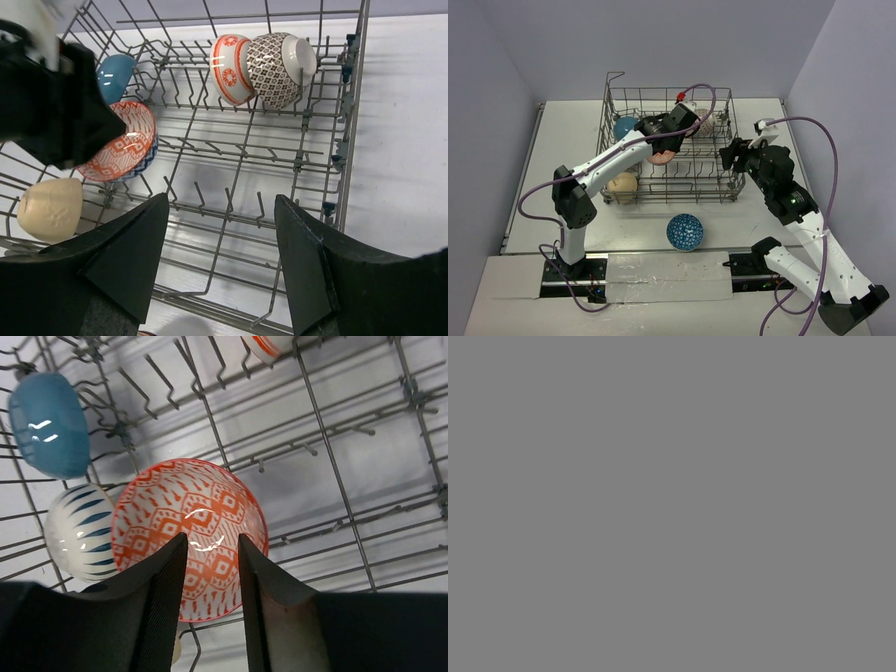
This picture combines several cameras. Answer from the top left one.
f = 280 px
Question: is the cream bowl seen at (51,209) more right than the gripper fingers
Reply YES or NO.
Answer: NO

Question: How far to go forward till I'm level with the orange-and-white bowl seen at (230,70)? No need to be exact. Answer in a sentence.
Answer: In the gripper's forward direction, the gap from the tips to the orange-and-white bowl seen at (230,70) measures 11 in.

Question: How far must I translate sideways so my jaws align with the dark-patterned bowl seen at (276,70)? No need to be exact. Answer in a sentence.
Answer: The lateral offset of the dark-patterned bowl seen at (276,70) from the gripper fingertips is 3 in to the right.

